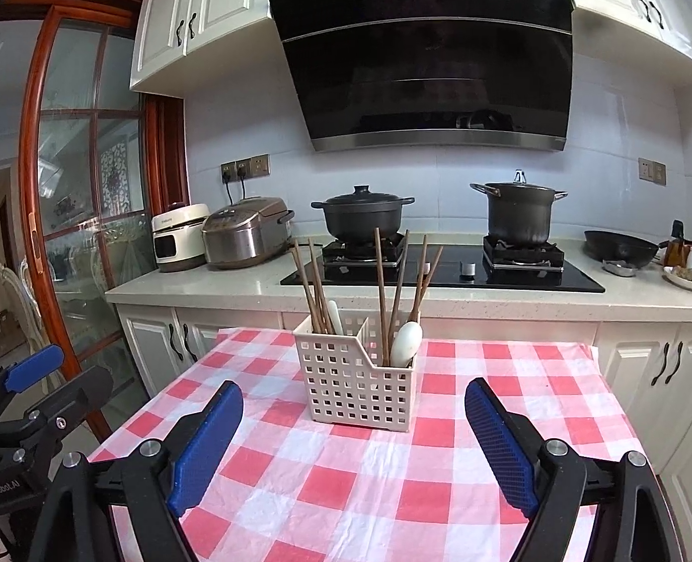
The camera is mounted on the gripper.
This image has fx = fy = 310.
In this image, the depth of the tall stockpot seen at (x=519, y=212) is roughly 69.2 cm.
The spot at pixel (x=200, y=190) lies at roughly 135.7 cm from the camera.
In camera coordinates, the lidded black casserole seen at (x=363, y=217) has a depth of 80.8 cm.
